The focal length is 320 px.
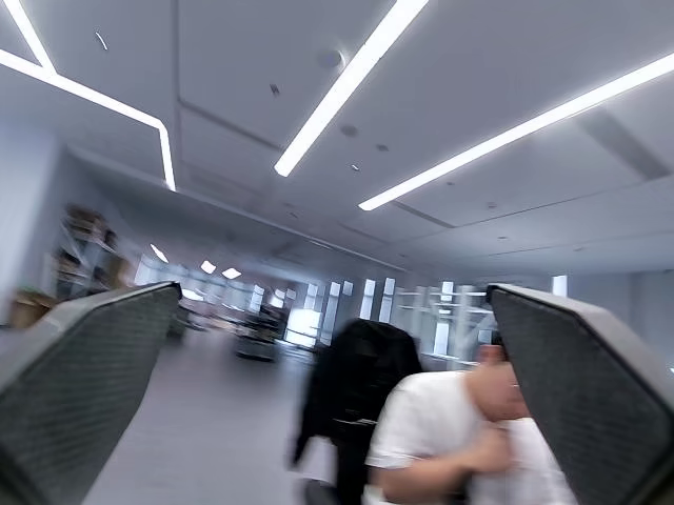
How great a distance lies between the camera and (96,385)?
6.3 cm

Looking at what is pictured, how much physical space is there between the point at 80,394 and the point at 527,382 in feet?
0.307

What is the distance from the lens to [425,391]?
2.647 feet

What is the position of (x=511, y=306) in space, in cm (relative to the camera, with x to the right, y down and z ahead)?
(4.4, 0.9, 8.1)

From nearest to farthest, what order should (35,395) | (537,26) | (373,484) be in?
(35,395), (373,484), (537,26)

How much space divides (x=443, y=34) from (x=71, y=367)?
6.836ft

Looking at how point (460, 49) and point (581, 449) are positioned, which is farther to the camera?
point (460, 49)

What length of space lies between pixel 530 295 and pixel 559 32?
208.2cm

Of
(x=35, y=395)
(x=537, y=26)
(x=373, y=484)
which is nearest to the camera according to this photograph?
(x=35, y=395)

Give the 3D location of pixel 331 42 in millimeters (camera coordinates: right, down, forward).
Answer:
(-29, -1282, 1800)

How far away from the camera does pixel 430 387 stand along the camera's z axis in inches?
32.10

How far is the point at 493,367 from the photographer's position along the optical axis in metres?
0.765

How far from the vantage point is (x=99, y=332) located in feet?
0.204

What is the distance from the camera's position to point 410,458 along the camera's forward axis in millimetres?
732

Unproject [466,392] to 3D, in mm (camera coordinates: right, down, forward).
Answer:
(320, 303, 790)

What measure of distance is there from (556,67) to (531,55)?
160 millimetres

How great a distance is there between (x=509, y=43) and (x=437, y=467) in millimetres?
1932

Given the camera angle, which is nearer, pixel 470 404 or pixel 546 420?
pixel 546 420

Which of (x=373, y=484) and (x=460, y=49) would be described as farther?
(x=460, y=49)

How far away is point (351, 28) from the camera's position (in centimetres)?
169.9

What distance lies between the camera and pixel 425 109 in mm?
2093

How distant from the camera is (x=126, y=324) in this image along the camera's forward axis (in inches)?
2.78

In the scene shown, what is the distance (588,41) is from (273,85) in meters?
1.769
